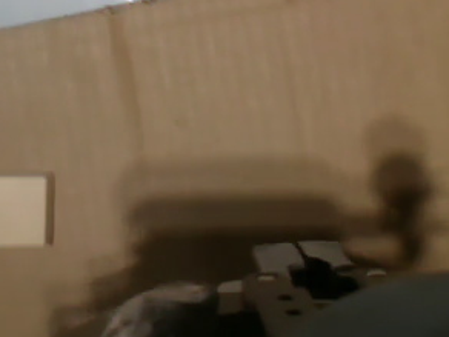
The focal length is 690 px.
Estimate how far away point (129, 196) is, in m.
0.328
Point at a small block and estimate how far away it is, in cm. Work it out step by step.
Position in the image: (9, 196)
Opposite edges: (12, 177), (12, 245)
Size in the image = 245 − 177 = 68 px
Actual size ≈ 3.1 cm
Depth = focal length × actual size / size in the image = 690 × 3.1 / 68 = 31.5 cm
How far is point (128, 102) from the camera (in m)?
0.329
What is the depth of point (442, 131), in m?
0.334
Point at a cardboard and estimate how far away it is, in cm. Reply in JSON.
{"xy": [212, 106], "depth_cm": 33.1}
